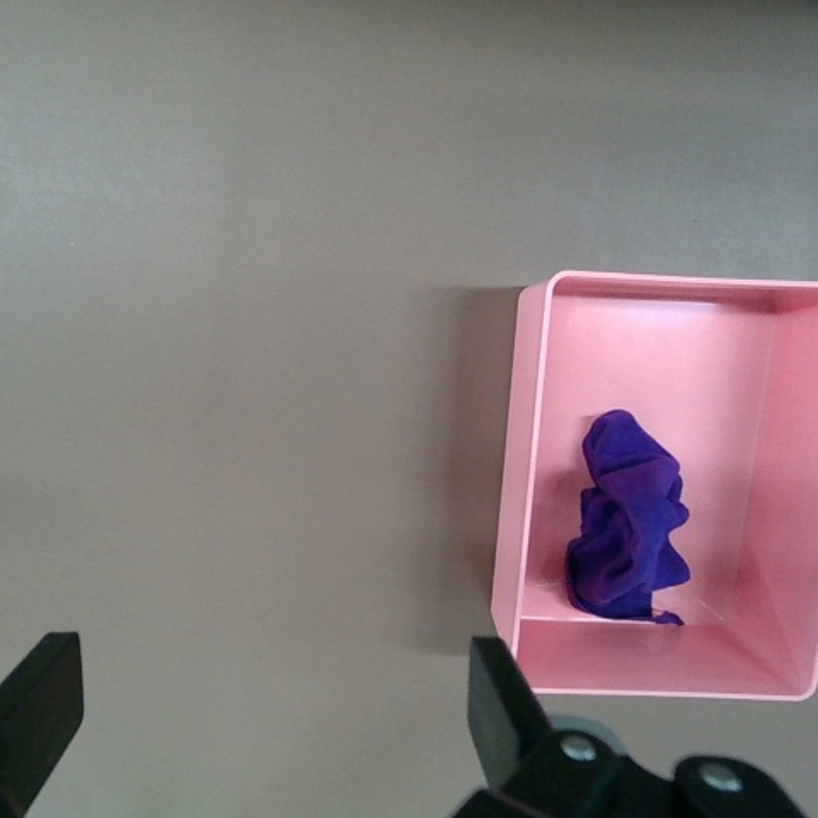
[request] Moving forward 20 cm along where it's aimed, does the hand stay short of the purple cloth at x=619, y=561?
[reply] Yes.
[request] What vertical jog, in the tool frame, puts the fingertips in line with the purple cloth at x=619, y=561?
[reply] 10.0 cm down.
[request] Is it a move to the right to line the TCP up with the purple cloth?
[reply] Yes.
